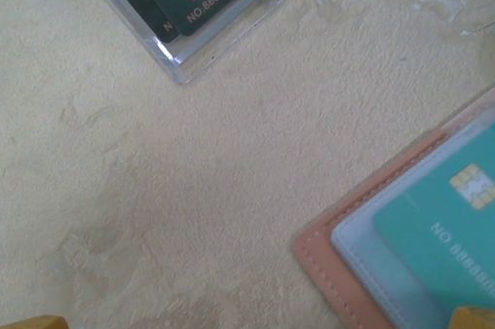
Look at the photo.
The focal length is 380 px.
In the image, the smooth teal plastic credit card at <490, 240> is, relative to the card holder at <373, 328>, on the right.
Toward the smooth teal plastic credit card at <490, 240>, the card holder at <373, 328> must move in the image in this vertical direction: up.
